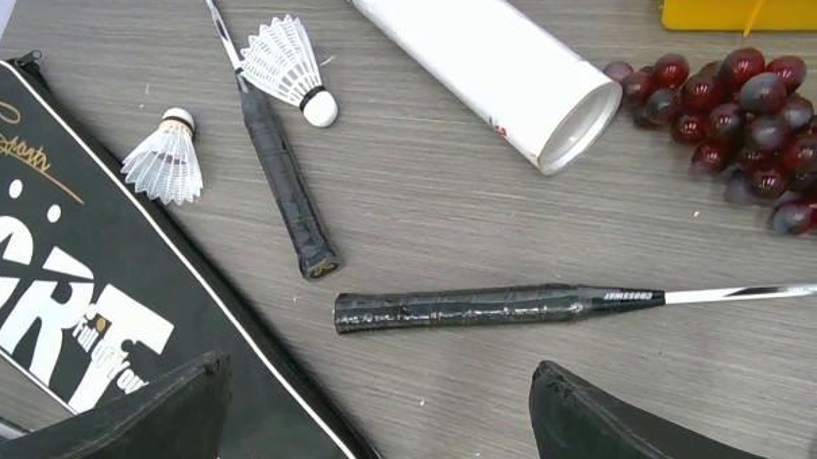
Question: Which image direction, left or right, takes a centred tool toward the white shuttlecock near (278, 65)?
Answer: left

Question: Suppose a detector swapped the horizontal pixel positions of the long white tube and the white shuttlecock, with x growing rightward. Would the x-value it gives the long white tube be too large or too small?
Answer: too small

Question: If the image centre were the origin and the x-axis pointed right, would the black bag near (80, 281)'s x value be positive or negative?
Answer: negative

